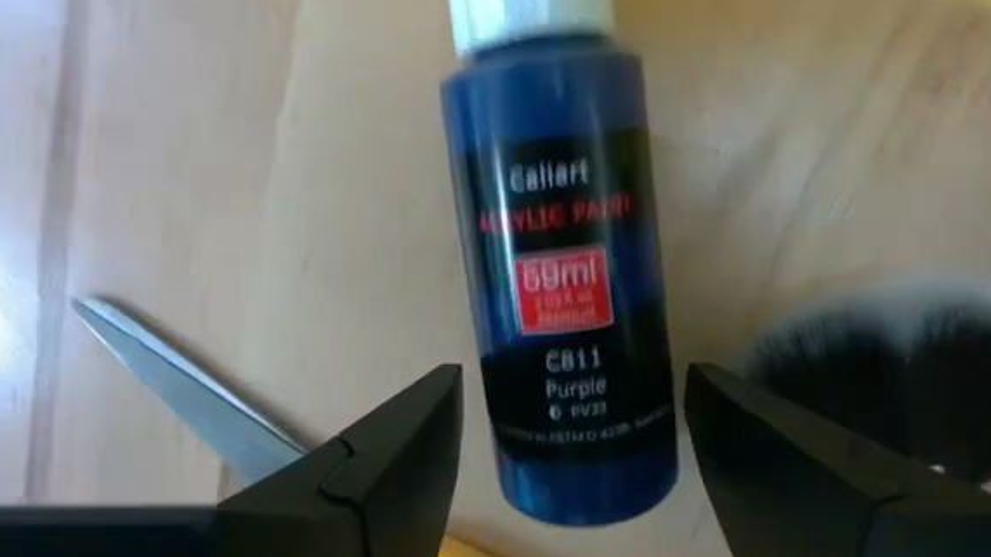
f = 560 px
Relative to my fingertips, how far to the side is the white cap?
left by 0.9 centimetres
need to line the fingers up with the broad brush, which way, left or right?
right
